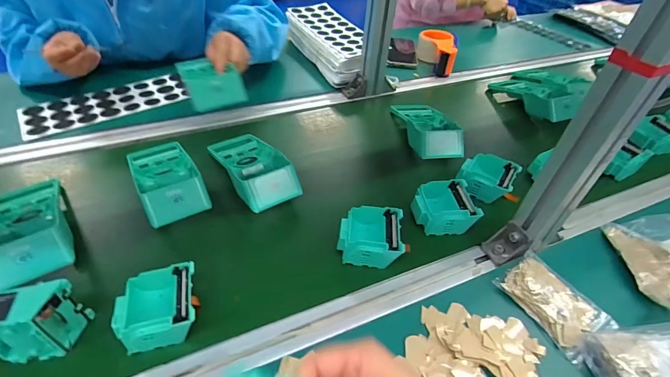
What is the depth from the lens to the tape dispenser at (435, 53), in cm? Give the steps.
Edge pixels: (438, 29), (438, 76)
Real size parallel to the image plane: about 11.5 cm
Size in the image = 76 - 29 = 47 px
Focal length: about 360 px
Distance from the camera = focal length * real size / size in the image = 360 * 11.5 / 47 = 88.1 cm
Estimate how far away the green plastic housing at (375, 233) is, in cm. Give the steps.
Edge pixels: (337, 245), (406, 245)
Real size parallel to the image plane: about 9.2 cm
Size in the image = 406 - 337 = 69 px
Distance from the camera = focal length * real size / size in the image = 360 * 9.2 / 69 = 48.0 cm
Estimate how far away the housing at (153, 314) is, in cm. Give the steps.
Edge pixels: (192, 261), (128, 354)
Real size parallel to the image plane: about 12.0 cm
Size in the image = sqrt((192 - 128)^2 + (354 - 261)^2) = 113 px
Distance from the camera = focal length * real size / size in the image = 360 * 12.0 / 113 = 38.2 cm
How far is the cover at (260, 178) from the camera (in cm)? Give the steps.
Edge pixels: (236, 136), (282, 203)
Real size parallel to the image plane: about 12.4 cm
Size in the image = sqrt((282 - 236)^2 + (203 - 136)^2) = 81 px
Distance from the camera = focal length * real size / size in the image = 360 * 12.4 / 81 = 55.1 cm
